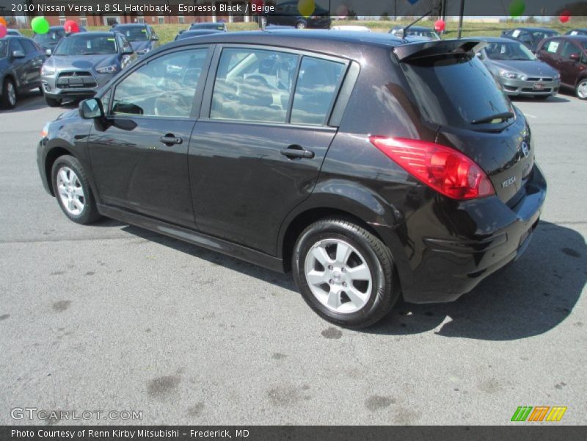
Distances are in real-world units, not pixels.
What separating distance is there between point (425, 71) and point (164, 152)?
1966mm

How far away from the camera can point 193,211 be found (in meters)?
3.90

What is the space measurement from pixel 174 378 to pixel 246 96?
73.2 inches

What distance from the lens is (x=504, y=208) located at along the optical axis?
118 inches

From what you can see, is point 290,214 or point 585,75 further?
point 585,75

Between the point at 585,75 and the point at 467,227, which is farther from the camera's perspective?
the point at 585,75

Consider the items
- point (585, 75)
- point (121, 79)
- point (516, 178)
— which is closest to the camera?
point (516, 178)

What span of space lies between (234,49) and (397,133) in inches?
55.9

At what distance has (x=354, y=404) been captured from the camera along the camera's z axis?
267cm

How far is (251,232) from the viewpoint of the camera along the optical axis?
3609 mm

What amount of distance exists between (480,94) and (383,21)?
118 feet

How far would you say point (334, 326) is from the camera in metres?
3.39

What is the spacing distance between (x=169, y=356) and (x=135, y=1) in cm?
4370

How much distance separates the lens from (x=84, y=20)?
168 ft

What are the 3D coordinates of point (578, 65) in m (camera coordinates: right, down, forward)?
(7.96, -4.31, 14.53)

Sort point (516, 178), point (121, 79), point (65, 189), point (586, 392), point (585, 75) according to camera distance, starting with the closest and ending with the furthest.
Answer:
point (586, 392) → point (516, 178) → point (121, 79) → point (65, 189) → point (585, 75)

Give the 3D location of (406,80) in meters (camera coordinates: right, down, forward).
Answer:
(0.64, -0.79, 2.94)

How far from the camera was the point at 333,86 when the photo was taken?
124 inches

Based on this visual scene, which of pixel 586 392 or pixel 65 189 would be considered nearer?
pixel 586 392

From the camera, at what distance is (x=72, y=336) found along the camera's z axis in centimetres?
331

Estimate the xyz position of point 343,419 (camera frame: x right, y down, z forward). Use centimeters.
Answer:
(25, 98, 257)

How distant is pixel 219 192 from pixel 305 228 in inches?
28.5

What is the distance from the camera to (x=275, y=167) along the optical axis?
10.8 feet
